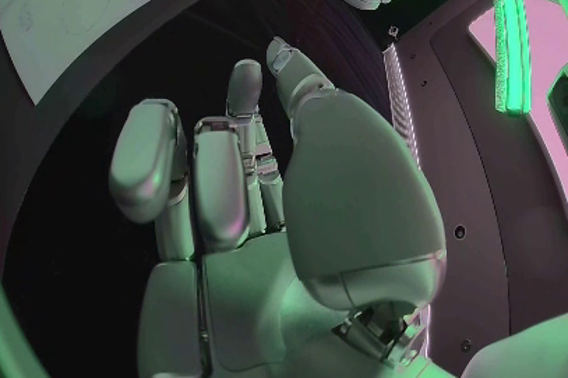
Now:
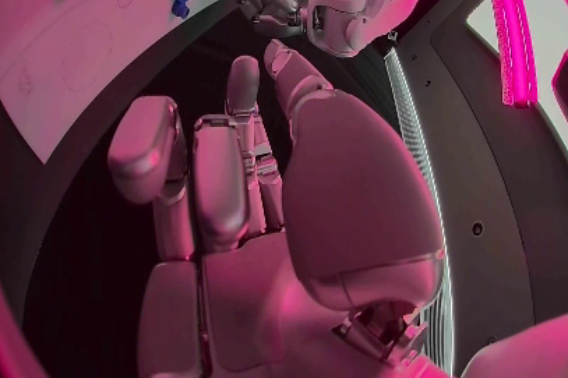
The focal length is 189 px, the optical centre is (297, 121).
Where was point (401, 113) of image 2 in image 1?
[395, 110]
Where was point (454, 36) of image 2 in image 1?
[453, 41]
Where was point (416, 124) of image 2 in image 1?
[409, 123]
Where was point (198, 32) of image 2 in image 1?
out of view
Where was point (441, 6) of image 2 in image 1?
[445, 9]
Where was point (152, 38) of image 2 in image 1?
out of view
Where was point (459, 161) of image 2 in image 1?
[448, 163]
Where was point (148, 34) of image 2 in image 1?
out of view
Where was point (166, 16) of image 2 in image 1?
out of view
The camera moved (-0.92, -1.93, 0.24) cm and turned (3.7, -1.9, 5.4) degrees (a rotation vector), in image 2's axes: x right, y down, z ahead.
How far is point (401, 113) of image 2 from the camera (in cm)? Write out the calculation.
In image 1: (395, 110)
Lens distortion: too large to triangulate
Estimated depth: about 208.3 cm
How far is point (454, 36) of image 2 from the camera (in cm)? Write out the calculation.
In image 1: (453, 41)
Lens distortion: too large to triangulate
Estimated depth: about 178.7 cm
